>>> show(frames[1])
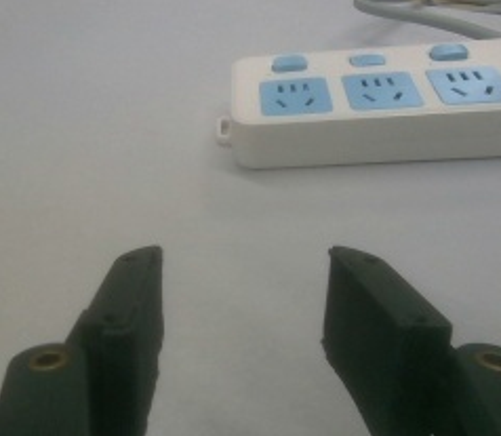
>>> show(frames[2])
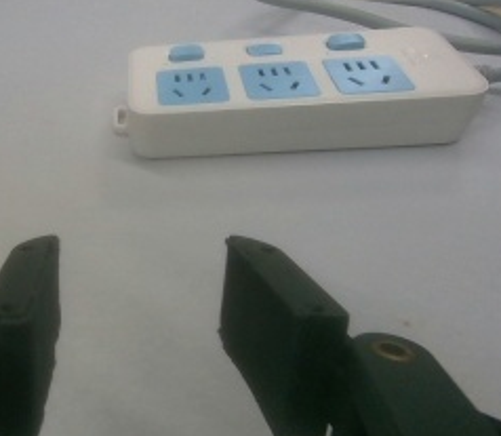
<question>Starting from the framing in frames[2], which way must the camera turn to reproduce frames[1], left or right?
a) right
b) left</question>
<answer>b</answer>
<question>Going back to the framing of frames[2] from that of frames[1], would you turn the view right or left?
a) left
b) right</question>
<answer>b</answer>
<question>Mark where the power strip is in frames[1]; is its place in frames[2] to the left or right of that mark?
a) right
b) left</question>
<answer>b</answer>
